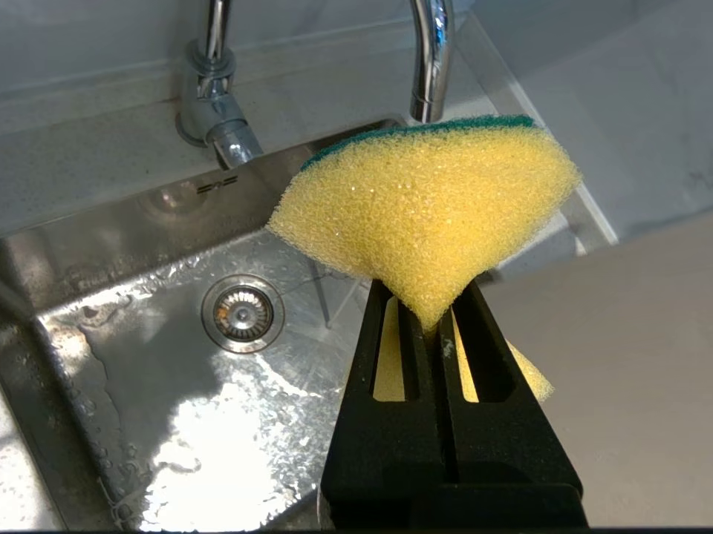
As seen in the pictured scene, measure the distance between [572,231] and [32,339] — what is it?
2.176 feet

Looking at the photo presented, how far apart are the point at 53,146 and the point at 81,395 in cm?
28.5

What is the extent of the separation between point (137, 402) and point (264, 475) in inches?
7.02

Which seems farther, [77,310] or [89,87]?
[77,310]

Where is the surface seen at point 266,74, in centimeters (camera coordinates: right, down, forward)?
(-9.7, -20.9, 53.1)

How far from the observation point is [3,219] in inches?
16.89

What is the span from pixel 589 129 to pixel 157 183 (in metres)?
0.482

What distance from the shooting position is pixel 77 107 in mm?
463

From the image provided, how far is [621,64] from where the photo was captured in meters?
0.496

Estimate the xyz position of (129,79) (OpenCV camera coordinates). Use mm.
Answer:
(-213, -177, 466)

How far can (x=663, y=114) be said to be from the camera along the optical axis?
19.02 inches

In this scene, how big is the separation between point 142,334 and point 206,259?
0.414 feet

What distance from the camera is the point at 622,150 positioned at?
1.747ft

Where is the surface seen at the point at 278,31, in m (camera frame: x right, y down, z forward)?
(-0.076, -0.233, 0.482)

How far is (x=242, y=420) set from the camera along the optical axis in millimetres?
620

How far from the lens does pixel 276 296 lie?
68.8 cm

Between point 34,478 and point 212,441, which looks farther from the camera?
point 212,441

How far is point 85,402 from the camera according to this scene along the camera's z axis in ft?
1.862

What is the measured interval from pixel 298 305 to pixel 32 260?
322mm

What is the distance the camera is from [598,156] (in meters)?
0.557

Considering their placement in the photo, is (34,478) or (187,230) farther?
(187,230)
